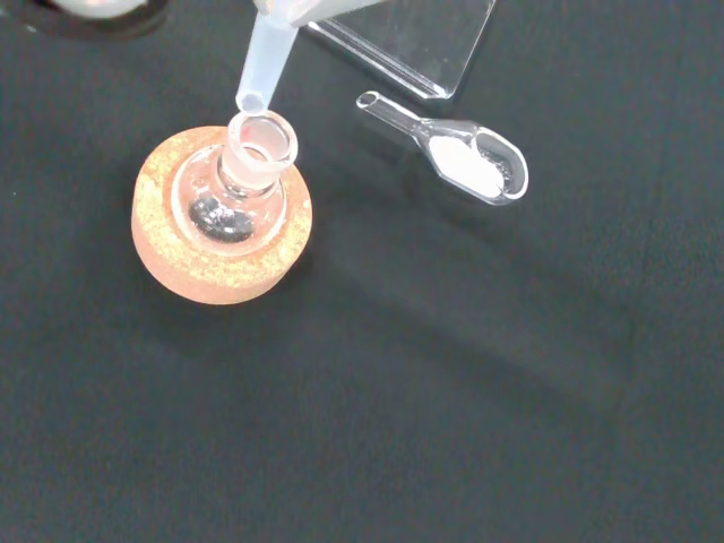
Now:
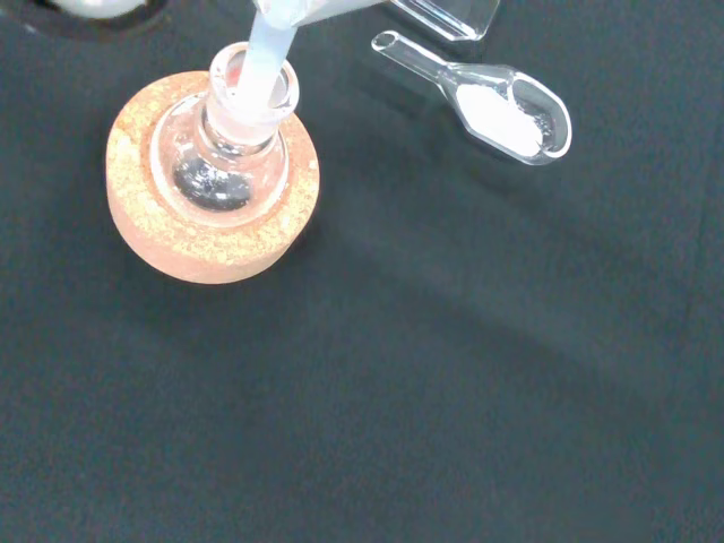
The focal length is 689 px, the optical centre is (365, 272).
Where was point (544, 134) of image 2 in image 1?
[505, 178]
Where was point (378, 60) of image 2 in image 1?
[361, 115]
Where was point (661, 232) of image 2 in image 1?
[609, 263]
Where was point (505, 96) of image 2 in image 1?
[469, 146]
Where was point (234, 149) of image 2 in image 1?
[241, 192]
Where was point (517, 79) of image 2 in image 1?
[480, 133]
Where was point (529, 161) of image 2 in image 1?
[493, 201]
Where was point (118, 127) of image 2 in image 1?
[144, 173]
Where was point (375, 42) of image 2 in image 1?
[359, 101]
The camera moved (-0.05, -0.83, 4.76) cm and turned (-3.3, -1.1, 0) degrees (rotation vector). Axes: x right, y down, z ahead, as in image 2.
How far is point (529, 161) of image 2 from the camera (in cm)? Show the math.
Match in image 1: (493, 201)
Lens distortion: small
With the camera's turn undone = (493, 201) rotated by (3.3, 1.1, 0) degrees = (508, 160)
Disparity in x = 508 − 529 = -21 px
Pixels from centre = 508 − 365 = 143 px
Depth = (focal length × move right − pixels from centre × move ahead) ÷ disparity = (689 × (-0.05) − 143 × 4.76) ÷ (-21) = (-34.45 − 680.68) ÷ (-21) = -715.13 ÷ (-21) = 34.1 cm
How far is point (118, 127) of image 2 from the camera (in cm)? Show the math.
Match in image 1: (144, 173)
Lens distortion: small
With the camera's turn undone = (144, 173) rotated by (3.3, 1.1, 0) degrees = (156, 133)
Disparity in x = 156 − 118 = 38 px
Pixels from centre = 156 − 365 = -209 px
Depth = (focal length × move right − pixels from centre × move ahead) ÷ disparity = (689 × (-0.05) − (-209) × 4.76) ÷ 38 = (-34.45 − (-994.84)) ÷ 38 = 960.39 ÷ 38 = 25.3 cm
